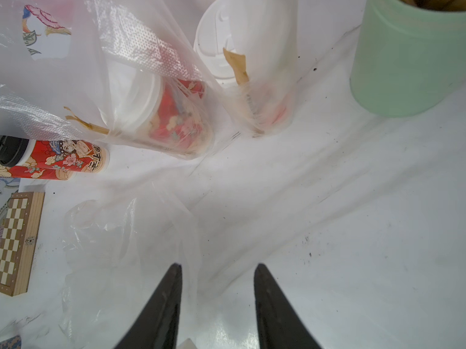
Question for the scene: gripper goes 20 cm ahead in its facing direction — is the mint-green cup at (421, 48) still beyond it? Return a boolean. False
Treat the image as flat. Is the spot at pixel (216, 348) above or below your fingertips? Below
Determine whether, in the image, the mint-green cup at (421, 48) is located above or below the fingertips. Above
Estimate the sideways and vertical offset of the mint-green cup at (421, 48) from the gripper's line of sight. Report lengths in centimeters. 16.8 right / 9.0 up
